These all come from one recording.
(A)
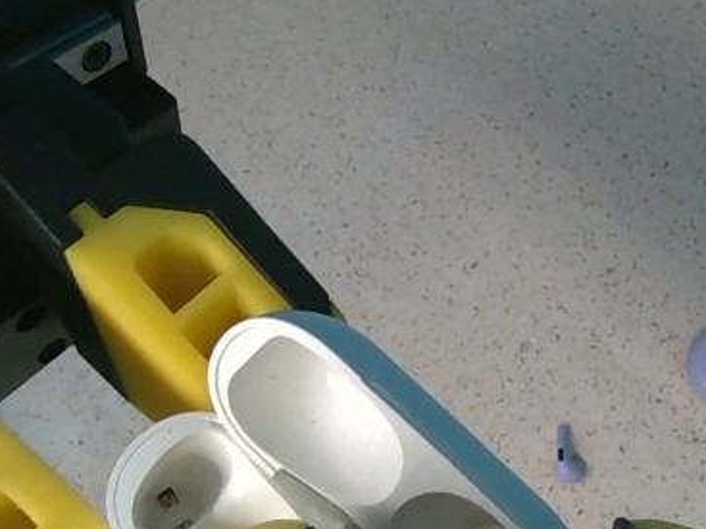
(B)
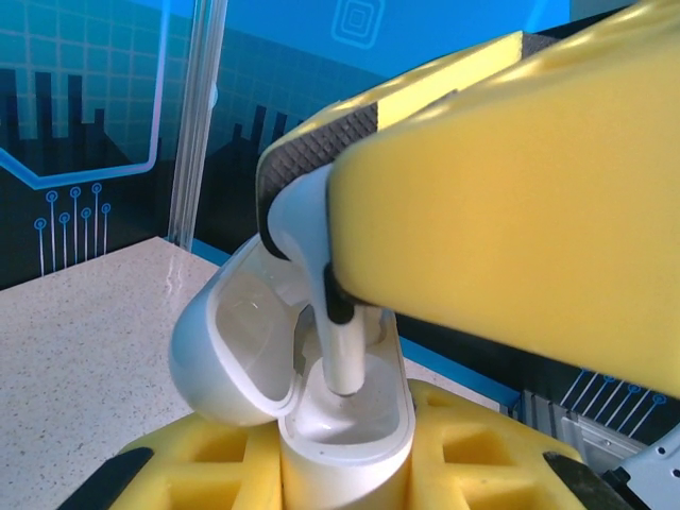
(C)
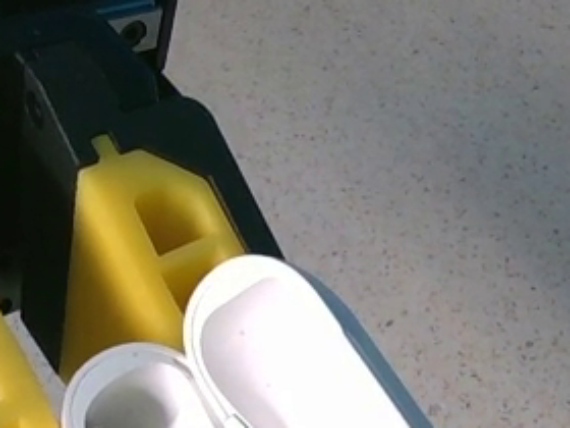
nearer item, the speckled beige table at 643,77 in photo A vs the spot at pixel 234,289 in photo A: the spot at pixel 234,289 in photo A
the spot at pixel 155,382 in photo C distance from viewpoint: 0.11 meters
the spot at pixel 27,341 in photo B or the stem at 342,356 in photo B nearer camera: the stem at 342,356 in photo B
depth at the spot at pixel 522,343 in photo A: 0.45 meters
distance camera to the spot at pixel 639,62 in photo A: 0.51 meters
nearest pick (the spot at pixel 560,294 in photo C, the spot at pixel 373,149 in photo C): the spot at pixel 560,294 in photo C
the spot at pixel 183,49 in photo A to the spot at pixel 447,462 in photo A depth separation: 0.54 meters
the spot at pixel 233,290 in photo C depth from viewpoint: 0.11 meters
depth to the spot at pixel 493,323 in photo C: 0.48 meters
